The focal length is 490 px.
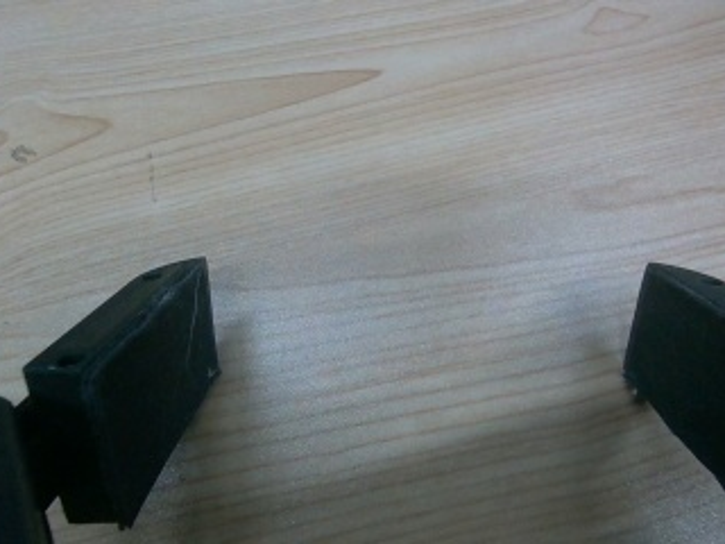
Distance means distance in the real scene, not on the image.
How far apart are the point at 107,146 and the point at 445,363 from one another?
9.9cm

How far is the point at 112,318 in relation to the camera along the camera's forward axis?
69 mm

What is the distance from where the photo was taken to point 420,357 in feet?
0.327

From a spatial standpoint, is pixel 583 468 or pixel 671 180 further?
pixel 671 180

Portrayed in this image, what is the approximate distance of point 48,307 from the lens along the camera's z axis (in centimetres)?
10.7

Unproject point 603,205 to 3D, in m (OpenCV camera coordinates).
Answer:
(0.057, -0.016, 0.114)

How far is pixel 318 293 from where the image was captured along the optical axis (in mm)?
106

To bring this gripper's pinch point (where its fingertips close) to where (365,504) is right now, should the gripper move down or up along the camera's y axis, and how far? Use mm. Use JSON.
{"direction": "down", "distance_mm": 34}

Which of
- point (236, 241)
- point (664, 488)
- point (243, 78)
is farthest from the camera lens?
point (243, 78)

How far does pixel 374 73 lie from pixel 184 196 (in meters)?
0.061

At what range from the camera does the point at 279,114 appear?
5.08 inches

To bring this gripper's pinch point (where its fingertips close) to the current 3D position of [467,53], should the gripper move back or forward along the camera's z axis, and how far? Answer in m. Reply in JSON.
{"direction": "forward", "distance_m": 0.024}

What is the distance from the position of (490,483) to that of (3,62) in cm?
16.7

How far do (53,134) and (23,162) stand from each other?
0.010 metres

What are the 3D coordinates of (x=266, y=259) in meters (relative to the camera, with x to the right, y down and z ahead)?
(-0.021, -0.003, 0.110)

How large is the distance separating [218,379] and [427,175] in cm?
6.6

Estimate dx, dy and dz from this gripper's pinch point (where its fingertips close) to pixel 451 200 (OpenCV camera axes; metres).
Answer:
(0.008, -0.024, 0.003)

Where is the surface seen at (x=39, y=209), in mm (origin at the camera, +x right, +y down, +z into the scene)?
(-76, -15, 118)

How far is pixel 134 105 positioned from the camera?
132 millimetres

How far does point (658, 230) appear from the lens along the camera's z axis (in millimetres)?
111

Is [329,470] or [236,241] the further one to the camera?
[236,241]

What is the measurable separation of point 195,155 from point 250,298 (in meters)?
0.043

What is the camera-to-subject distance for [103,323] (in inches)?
2.67

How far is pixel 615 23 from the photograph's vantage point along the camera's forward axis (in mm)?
142

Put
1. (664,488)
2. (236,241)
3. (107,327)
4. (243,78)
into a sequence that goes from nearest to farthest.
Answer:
(107,327)
(664,488)
(236,241)
(243,78)

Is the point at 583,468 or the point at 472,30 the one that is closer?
the point at 583,468

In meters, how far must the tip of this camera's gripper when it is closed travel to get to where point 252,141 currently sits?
0.059
